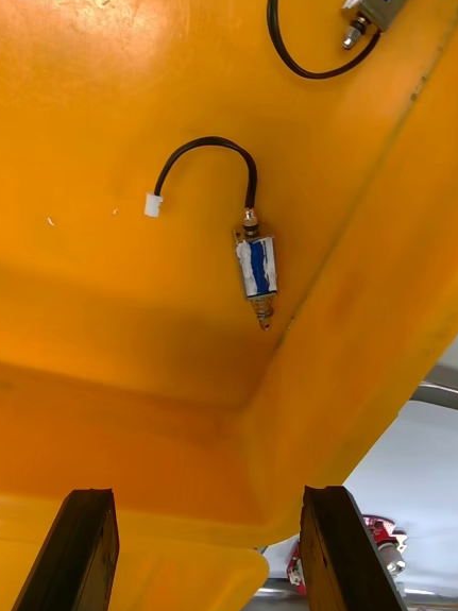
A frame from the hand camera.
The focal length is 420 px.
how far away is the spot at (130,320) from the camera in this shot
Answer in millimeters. about 196mm
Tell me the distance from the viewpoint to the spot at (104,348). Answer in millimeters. about 202mm
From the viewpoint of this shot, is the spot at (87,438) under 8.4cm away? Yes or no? no
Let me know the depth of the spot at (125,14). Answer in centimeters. about 13.6cm
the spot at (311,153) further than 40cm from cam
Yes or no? no
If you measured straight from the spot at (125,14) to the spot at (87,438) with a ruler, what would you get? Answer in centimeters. about 16.7cm
